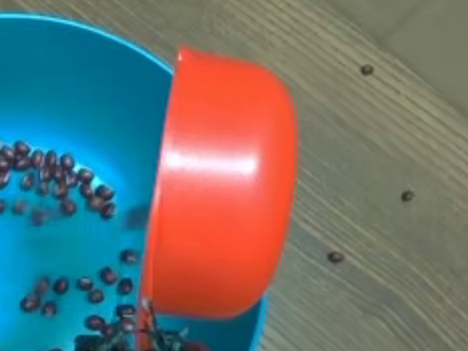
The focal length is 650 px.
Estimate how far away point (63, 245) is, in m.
0.276
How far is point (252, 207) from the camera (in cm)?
12.8
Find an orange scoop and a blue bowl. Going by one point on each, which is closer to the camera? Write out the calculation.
Orange scoop: pixel (229, 147), depth ≈ 12.8 cm
Blue bowl: pixel (37, 79), depth ≈ 26.5 cm
Depths: 12.8 < 26.5
Closer to the camera: orange scoop
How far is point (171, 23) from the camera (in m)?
0.397
